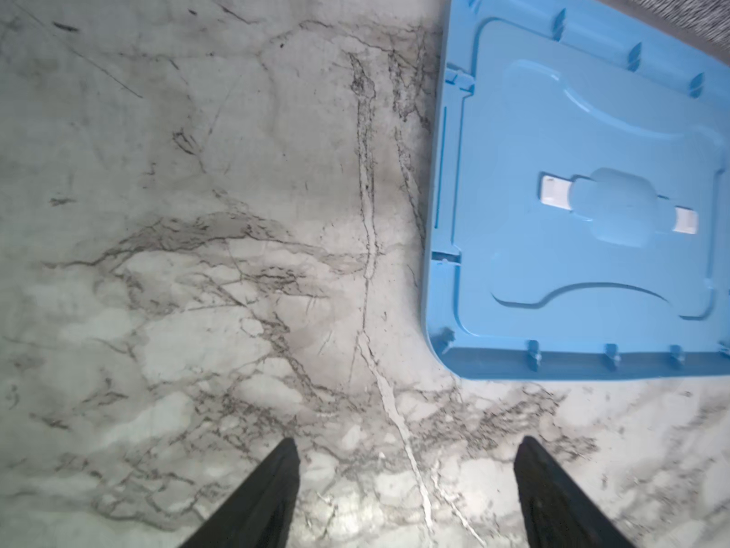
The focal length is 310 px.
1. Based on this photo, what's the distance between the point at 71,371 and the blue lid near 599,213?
Around 32.9 cm, point to point.
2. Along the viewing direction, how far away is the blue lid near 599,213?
Estimated at 21.2 cm.
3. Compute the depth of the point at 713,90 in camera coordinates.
Around 23.3 cm.
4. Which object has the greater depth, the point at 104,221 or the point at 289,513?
The point at 104,221 is further.
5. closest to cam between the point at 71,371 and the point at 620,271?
The point at 71,371 is nearer.
